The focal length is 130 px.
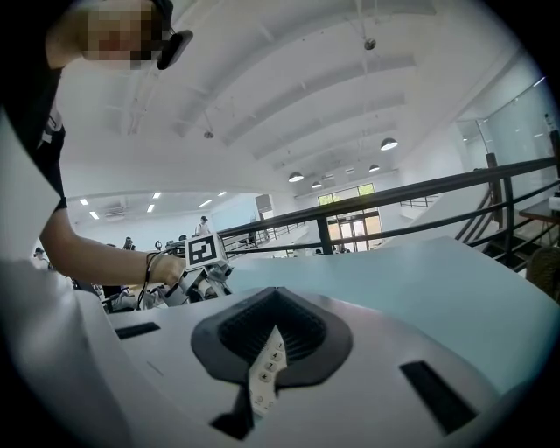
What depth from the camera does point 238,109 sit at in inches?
105.43

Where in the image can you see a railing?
(393,211)

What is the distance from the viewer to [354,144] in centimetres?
478.4

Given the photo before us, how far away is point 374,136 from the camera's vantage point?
4204 mm

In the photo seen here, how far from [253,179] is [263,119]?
2.607m

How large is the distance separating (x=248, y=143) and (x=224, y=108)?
69.76 inches

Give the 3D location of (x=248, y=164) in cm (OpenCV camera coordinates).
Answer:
(-124.6, -229.9, 501.3)

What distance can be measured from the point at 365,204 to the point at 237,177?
488.5 cm

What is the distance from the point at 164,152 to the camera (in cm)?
258.1

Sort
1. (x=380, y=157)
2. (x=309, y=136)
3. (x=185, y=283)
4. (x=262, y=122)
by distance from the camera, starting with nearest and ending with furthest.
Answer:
(x=185, y=283), (x=262, y=122), (x=309, y=136), (x=380, y=157)

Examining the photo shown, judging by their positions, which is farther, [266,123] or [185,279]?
[266,123]

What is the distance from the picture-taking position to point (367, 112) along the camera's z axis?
3053 millimetres

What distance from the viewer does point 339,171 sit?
247.66 inches

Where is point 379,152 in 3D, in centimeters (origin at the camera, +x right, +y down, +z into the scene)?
(505.2, -344.2, 526.9)

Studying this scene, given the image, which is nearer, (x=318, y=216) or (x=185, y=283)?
(x=185, y=283)

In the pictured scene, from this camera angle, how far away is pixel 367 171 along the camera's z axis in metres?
5.979

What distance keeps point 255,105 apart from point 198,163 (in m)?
2.371

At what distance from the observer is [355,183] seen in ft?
21.343
